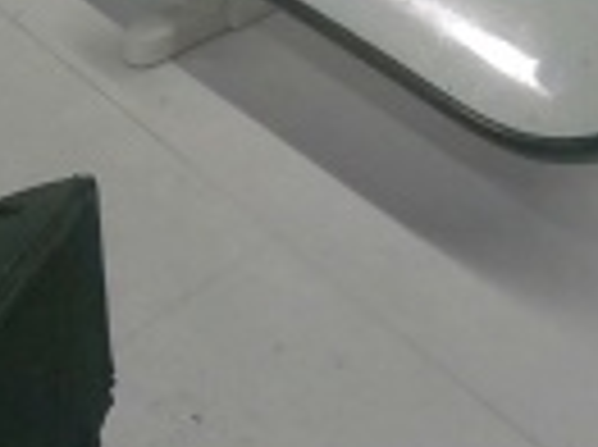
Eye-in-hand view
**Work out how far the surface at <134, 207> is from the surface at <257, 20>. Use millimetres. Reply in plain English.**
A string stretched from the surface at <134, 207> to the surface at <257, 20> would measure 70 mm.

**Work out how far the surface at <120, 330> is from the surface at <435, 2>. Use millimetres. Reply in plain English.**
A string stretched from the surface at <120, 330> to the surface at <435, 2> would measure 88 mm.

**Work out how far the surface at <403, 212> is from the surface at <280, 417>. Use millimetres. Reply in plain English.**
A string stretched from the surface at <403, 212> to the surface at <280, 417> would measure 56 mm.

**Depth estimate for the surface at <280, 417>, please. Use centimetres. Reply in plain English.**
In camera coordinates, the surface at <280, 417> has a depth of 17.7 cm.

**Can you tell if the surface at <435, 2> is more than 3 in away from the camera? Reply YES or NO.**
YES

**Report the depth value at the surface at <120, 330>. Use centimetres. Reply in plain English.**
Seen from the camera, the surface at <120, 330> lies at a depth of 18.8 cm.

